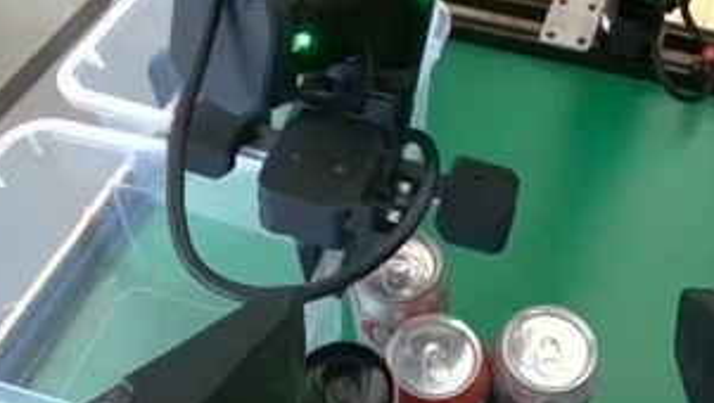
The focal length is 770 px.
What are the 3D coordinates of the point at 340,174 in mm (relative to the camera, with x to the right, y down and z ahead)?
(-7, -12, 343)

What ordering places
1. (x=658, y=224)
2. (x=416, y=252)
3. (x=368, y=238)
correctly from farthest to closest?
(x=658, y=224) > (x=416, y=252) > (x=368, y=238)

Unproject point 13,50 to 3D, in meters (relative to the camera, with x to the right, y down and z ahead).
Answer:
(-0.927, -0.410, 2.156)

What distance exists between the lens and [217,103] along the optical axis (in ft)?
1.156

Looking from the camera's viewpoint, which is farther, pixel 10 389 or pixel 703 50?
pixel 703 50

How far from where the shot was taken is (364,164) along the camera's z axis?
0.348m

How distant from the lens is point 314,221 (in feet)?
1.119

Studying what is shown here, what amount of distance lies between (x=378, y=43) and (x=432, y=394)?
0.192 metres

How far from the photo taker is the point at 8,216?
1.772 ft

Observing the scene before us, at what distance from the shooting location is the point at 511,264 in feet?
2.027

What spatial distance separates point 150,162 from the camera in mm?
547

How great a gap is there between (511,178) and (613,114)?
13.82 inches

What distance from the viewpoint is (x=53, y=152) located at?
55.3 centimetres

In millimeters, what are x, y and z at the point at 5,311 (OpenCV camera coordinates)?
(-247, 78, 568)

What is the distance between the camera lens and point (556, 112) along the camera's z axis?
713mm

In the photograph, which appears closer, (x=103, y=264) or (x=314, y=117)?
(x=314, y=117)

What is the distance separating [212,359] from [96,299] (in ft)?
1.903

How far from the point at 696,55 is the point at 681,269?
240 mm

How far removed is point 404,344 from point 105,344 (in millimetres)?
276

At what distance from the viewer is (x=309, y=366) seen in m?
0.403

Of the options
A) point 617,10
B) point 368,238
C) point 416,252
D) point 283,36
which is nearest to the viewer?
point 283,36

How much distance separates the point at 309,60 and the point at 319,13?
0.020 metres

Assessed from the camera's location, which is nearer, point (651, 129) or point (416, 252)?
point (416, 252)
